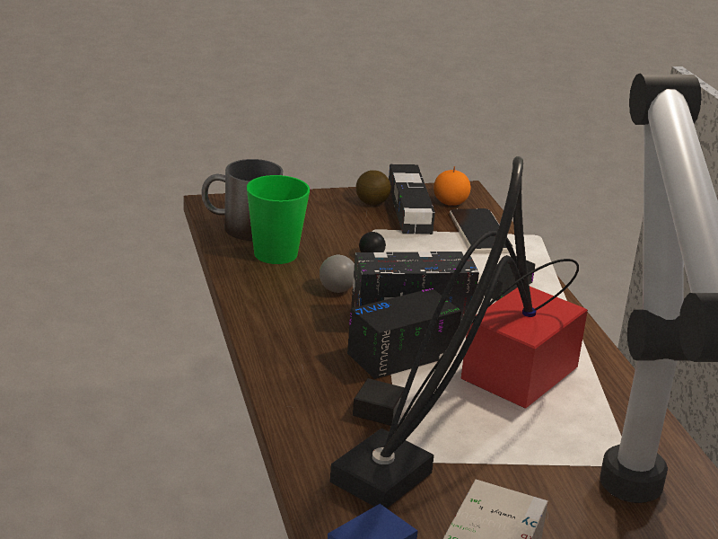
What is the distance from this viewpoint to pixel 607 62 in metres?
5.394

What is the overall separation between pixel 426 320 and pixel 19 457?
144.1cm

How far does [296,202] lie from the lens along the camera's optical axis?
1749 mm

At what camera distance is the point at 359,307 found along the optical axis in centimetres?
156.4

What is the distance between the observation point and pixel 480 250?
1.867 metres

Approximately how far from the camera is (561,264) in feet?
12.001

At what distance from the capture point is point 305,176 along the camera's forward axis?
4102 millimetres

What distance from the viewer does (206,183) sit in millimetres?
1863

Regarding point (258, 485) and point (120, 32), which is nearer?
point (258, 485)

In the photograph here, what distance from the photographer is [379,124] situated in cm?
456.3

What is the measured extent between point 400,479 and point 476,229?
68.0 cm

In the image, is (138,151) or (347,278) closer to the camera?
(347,278)

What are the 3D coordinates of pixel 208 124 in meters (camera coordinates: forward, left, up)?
(4.453, 0.543, 0.524)

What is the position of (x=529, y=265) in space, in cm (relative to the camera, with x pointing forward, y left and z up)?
(177.8, -24.5, 0.6)

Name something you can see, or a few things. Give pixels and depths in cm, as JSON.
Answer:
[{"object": "ball", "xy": [337, 273], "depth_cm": 170.3}, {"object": "cup", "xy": [276, 216], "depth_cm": 175.2}]

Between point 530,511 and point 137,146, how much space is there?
320.6cm

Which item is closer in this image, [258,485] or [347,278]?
[347,278]

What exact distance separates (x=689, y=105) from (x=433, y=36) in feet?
14.372
